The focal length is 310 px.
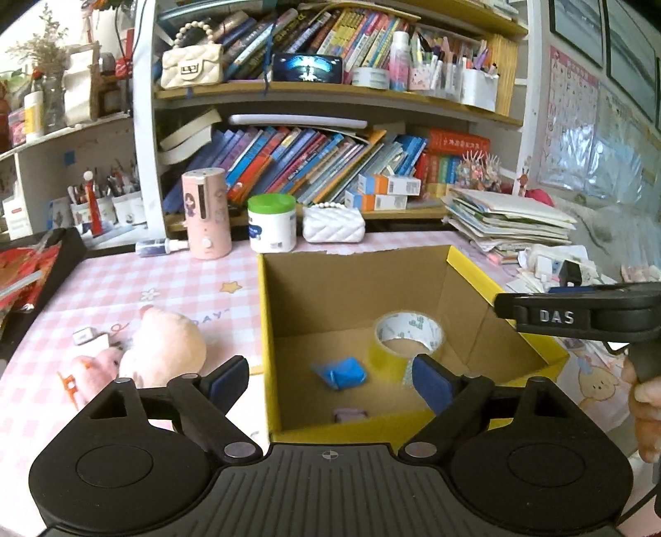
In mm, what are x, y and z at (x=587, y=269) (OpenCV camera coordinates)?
(550, -35, 499)

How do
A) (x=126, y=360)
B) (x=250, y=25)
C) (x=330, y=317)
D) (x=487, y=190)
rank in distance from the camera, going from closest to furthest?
(x=126, y=360)
(x=330, y=317)
(x=250, y=25)
(x=487, y=190)

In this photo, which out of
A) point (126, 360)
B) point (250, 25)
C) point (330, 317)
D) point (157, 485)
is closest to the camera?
point (157, 485)

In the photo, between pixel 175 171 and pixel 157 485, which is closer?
pixel 157 485

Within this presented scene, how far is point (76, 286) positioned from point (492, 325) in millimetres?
694

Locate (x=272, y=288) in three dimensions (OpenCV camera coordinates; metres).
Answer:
(-0.068, 0.004, 0.346)

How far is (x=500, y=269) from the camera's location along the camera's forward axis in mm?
589

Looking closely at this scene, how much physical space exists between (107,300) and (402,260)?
0.47m

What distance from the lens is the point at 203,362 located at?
0.31 meters

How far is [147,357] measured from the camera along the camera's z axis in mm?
260

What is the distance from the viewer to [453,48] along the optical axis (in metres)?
0.59

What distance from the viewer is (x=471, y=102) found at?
59.1cm

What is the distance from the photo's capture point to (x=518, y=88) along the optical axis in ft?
2.11

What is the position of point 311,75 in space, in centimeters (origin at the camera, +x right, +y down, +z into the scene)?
(-4.4, -44.7, 54.9)

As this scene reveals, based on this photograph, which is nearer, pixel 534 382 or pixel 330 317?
pixel 534 382

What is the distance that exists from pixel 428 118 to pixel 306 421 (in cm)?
85.3

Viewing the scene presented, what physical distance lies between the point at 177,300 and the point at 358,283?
0.28m

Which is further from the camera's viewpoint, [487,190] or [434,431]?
[487,190]

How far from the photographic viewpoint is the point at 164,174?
0.59m

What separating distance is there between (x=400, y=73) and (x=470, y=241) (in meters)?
0.43

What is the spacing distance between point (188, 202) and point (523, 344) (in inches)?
21.57

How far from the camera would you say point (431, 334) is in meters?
0.37

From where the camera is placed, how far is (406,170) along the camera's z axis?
74.5 cm
